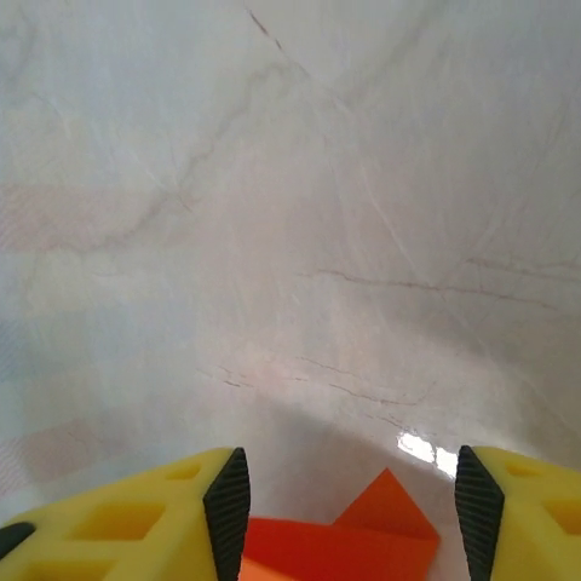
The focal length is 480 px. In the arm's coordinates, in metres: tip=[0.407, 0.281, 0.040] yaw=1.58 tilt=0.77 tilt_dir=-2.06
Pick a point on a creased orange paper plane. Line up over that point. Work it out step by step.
Creased orange paper plane: at (383, 539)
Where the gripper would land: (427, 426)
Error right in the picture: about -0.007 m
Error up in the picture: about -0.029 m
Picture right, in the arm's axes = (cos(yaw), sin(yaw)) = (cos(1.58), sin(1.58)) = (-0.009, 1.000)
Picture up, in the arm's axes = (-sin(yaw), cos(yaw)) = (-1.000, -0.009)
Move = error right * picture right + error up * picture up = -0.007 * (-0.009, 1.000) + (-0.029) * (-1.000, -0.009) = (0.029, -0.007) m
New position = tip + move = (0.407, 0.281) + (0.029, -0.007) = (0.436, 0.274) m
Length of the move = sqrt(0.029^2 + (-0.007)^2) = 0.030 m
Lined up before the move (within 0.02 m)? 0.030 >= 0.02, so no
